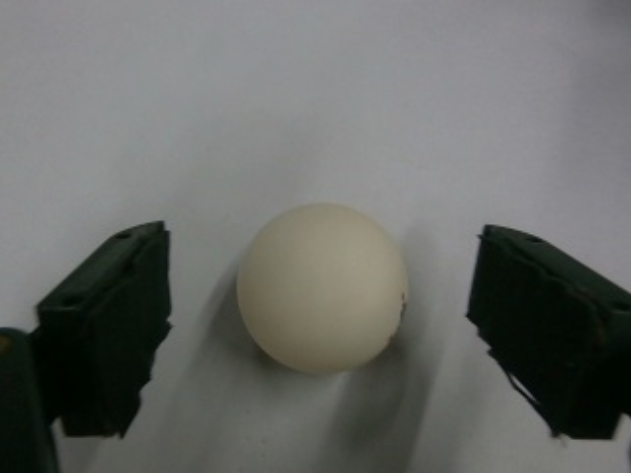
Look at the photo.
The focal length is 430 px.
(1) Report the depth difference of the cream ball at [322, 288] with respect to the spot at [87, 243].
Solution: about -3.8 cm
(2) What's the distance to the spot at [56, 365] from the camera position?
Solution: about 5.8 cm
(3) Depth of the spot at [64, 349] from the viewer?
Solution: about 5.8 cm
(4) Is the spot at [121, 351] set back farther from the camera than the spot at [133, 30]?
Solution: no
